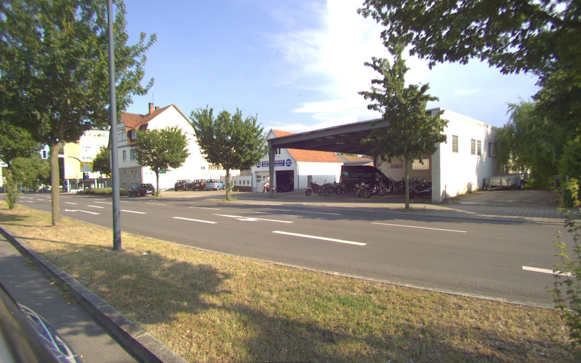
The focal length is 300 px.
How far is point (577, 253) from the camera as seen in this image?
6.00 metres

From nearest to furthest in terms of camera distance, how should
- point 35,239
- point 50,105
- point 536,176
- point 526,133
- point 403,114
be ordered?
1. point 35,239
2. point 50,105
3. point 403,114
4. point 526,133
5. point 536,176

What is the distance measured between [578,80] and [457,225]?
28.5 feet

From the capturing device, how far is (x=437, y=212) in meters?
13.6

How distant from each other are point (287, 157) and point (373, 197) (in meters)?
15.9

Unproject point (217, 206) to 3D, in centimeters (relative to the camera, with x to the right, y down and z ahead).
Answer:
(-448, 167, 1968)

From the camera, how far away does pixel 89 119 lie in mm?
9278

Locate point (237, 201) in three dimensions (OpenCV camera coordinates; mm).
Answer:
(-3753, 1603, 23446)

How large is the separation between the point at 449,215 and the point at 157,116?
40.1m

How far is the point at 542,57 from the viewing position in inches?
87.4

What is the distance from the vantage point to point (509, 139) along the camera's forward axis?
22.2 meters

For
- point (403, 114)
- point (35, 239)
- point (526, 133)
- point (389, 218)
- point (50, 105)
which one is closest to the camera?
point (35, 239)

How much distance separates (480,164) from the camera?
21.4 m

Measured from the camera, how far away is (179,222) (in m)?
11.4

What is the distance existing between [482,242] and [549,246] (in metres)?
1.26

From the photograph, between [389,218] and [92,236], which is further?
[389,218]

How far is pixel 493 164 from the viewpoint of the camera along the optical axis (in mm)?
23521

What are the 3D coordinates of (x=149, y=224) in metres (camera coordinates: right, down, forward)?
(-4.97, 1.56, 10.99)

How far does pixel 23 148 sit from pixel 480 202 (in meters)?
23.8

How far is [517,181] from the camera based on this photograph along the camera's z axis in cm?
2088

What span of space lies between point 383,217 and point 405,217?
91 centimetres

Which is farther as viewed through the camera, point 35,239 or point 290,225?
point 290,225

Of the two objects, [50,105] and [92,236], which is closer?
[92,236]
